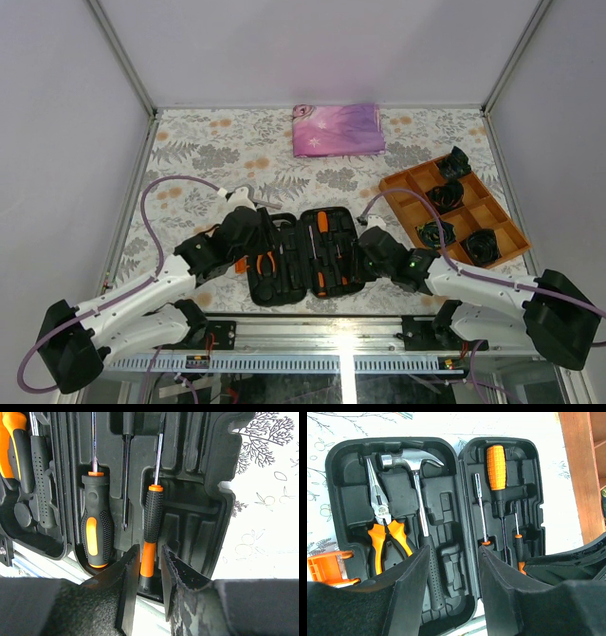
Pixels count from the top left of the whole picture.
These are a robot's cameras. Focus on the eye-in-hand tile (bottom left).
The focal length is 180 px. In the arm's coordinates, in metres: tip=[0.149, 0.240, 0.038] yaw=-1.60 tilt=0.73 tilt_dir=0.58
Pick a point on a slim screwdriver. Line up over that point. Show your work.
Slim screwdriver: at (152, 512)
Where the gripper would land: (154, 545)
Gap right in the picture ≈ 0.000 m
Gap up in the picture ≈ 0.029 m
Picture right, in the arm's axes = (cos(yaw), sin(yaw)) = (cos(-1.60), sin(-1.60)) = (-0.029, -1.000)
Picture up, in the arm's axes = (-sin(yaw), cos(yaw)) = (1.000, -0.029)
Move = gap right × picture right + gap up × picture up = 0.000 × (-0.029, -1.000) + 0.029 × (1.000, -0.029) = (0.029, -0.001) m
Target = tip + move = (0.149, 0.240) + (0.029, -0.001) = (0.178, 0.239) m
Distance to move = √(0.029² + (-0.001)²) = 0.029 m
Already lined up (within 0.02 m)? 0.029 ≥ 0.02, so no
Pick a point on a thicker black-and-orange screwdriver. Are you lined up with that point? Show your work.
Thicker black-and-orange screwdriver: at (96, 524)
Where the gripper would land: (154, 545)
Gap right in the picture ≈ -0.059 m
Gap up in the picture ≈ 0.012 m
Picture right, in the arm's axes = (cos(yaw), sin(yaw)) = (cos(-1.60), sin(-1.60)) = (-0.029, -1.000)
Picture up, in the arm's axes = (-sin(yaw), cos(yaw)) = (1.000, -0.029)
Move = gap right × picture right + gap up × picture up = -0.059 × (-0.029, -1.000) + 0.012 × (1.000, -0.029) = (0.014, 0.059) m
Target = tip + move = (0.149, 0.240) + (0.014, 0.059) = (0.163, 0.299) m
Distance to move = √(0.014² + 0.059²) = 0.061 m
Lined up (within 0.02 m)? 0.061 ≥ 0.02, so no
